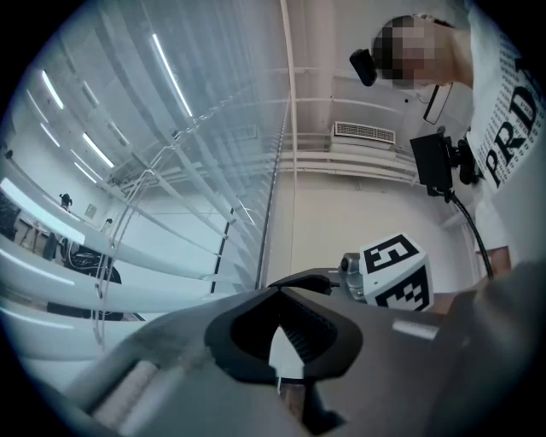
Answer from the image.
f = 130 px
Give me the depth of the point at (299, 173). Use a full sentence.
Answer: From the lens, the point at (299, 173) is about 2.42 metres away.
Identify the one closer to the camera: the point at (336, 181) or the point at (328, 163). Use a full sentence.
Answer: Between the point at (328, 163) and the point at (336, 181), the nearer to the camera turns out to be the point at (328, 163).
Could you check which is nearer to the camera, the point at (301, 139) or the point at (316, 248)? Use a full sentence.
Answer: In the depth comparison of the point at (301, 139) and the point at (316, 248), the closer one is the point at (316, 248).
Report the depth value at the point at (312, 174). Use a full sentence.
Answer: The z-distance from the camera to the point at (312, 174) is 2.39 metres.
